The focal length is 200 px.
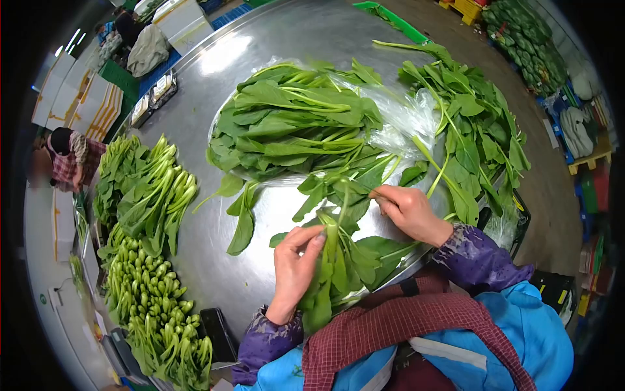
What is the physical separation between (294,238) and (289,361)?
0.170 metres

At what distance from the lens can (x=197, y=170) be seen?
504mm

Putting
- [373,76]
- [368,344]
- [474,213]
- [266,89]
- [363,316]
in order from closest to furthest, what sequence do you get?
[368,344] < [363,316] < [266,89] < [474,213] < [373,76]

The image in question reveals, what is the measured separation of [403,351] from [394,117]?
0.429 m

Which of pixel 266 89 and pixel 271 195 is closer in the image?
pixel 266 89

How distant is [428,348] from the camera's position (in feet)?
0.430

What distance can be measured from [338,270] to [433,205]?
271 millimetres

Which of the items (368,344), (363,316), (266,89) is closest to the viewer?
(368,344)

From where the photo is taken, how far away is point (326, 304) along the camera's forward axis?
0.335m

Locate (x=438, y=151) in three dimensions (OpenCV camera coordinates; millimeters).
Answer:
(309, -124, 442)

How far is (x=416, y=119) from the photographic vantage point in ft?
1.222

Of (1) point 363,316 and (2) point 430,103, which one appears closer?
(1) point 363,316

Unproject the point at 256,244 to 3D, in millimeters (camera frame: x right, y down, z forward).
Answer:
(-147, 107, 451)

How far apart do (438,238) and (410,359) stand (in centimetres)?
17.8

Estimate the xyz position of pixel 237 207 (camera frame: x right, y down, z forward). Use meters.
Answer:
(-0.187, 0.018, 0.440)

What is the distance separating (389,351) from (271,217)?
0.384 metres

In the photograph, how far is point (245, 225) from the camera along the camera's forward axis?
0.444 meters

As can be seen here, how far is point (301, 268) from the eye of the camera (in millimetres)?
260

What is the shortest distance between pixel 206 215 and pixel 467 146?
69.9cm

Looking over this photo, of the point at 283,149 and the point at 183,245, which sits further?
the point at 183,245

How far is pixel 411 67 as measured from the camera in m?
0.398

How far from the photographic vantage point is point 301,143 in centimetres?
35.9

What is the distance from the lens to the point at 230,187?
1.525 feet
